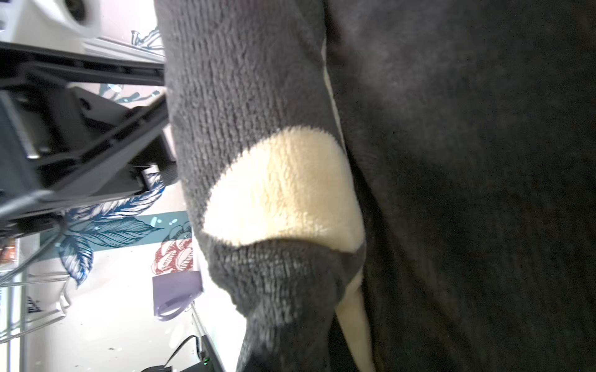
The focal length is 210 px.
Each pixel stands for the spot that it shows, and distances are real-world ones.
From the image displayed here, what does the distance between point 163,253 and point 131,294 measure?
5.11 inches

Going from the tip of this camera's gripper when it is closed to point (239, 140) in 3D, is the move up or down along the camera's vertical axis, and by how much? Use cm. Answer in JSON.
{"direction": "up", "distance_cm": 6.3}

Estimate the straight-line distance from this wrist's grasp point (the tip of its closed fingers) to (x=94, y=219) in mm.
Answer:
750

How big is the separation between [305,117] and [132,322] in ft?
2.814

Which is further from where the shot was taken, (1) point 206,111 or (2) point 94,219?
(2) point 94,219

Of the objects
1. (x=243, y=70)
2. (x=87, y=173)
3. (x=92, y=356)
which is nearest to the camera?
(x=243, y=70)

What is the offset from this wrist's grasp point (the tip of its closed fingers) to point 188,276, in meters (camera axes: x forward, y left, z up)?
(0.437, 0.276, -0.168)

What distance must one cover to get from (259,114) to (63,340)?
881 mm

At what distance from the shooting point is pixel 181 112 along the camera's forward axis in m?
0.065

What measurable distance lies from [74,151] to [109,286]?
0.721 m

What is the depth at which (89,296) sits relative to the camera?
57.9 cm

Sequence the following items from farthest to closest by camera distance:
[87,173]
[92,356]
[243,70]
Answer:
[92,356]
[87,173]
[243,70]

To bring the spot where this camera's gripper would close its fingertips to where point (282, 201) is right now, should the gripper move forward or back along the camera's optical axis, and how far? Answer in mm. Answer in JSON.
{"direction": "back", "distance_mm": 32}

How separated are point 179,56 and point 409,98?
2.86 inches

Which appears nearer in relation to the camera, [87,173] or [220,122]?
[220,122]

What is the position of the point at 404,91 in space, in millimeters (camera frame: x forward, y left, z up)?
(66, -34, 28)

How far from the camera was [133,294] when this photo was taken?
0.632m

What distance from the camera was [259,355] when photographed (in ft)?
0.192

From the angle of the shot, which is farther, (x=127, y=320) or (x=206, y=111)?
(x=127, y=320)

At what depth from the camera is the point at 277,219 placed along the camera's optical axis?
6.3 cm

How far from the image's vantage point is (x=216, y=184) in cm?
6.5

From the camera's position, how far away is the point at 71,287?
55.9 centimetres

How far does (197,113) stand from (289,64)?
0.032 metres

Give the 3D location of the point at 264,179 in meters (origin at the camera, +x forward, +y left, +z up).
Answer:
(0.062, 0.010, 0.001)

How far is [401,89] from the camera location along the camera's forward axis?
0.067m

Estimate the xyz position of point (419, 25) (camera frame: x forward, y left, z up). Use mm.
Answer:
(61, -36, 43)

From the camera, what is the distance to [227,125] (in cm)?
6.2
